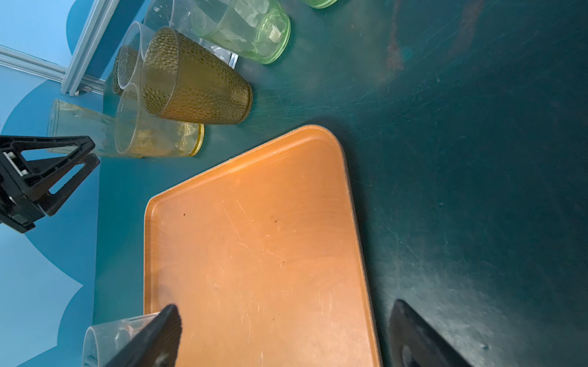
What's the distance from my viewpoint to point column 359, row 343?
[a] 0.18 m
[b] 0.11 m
a

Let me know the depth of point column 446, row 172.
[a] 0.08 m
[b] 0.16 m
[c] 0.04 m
b

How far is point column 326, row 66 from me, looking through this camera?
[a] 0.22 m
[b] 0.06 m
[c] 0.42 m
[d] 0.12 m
a

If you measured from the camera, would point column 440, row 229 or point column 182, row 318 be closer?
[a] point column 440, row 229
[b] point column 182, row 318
a

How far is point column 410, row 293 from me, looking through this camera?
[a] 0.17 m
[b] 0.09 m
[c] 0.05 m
a

